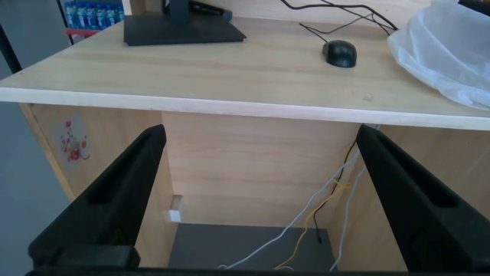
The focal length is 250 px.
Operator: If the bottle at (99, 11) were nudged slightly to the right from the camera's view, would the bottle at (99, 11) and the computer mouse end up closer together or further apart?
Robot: Closer together.
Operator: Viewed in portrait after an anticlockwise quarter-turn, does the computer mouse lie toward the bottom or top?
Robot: Top.
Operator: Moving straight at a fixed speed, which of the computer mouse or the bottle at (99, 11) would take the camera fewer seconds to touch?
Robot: The computer mouse.
